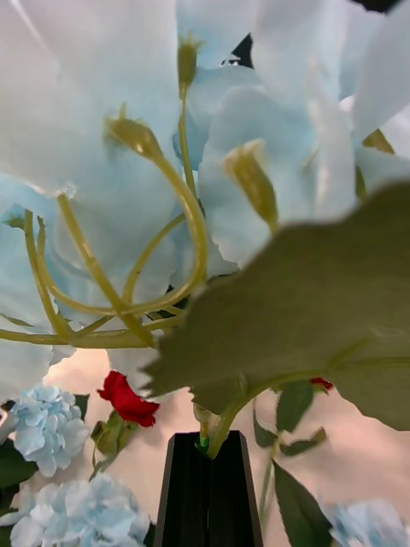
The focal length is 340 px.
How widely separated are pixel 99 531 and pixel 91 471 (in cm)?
12.6

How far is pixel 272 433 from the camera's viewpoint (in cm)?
37.2

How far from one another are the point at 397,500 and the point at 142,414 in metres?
0.285

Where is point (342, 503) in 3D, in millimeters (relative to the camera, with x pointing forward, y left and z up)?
(318, -135, -220)

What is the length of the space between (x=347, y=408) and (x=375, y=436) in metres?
0.035

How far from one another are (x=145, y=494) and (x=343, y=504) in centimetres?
23.1

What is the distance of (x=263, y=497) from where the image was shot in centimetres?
35.0

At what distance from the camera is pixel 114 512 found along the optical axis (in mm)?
355

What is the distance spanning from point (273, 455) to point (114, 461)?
8.81 inches

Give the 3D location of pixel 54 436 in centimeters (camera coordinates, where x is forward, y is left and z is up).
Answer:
(45.4, 20.0, -22.1)

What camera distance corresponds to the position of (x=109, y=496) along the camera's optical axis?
0.378m

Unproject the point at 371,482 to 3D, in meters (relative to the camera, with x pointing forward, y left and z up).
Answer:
(0.315, -0.162, -0.197)

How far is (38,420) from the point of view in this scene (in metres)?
0.461

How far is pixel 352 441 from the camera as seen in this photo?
338 millimetres

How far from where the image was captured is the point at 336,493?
1.060 feet

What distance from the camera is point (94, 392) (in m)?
0.525

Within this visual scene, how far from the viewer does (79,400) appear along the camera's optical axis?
531 mm
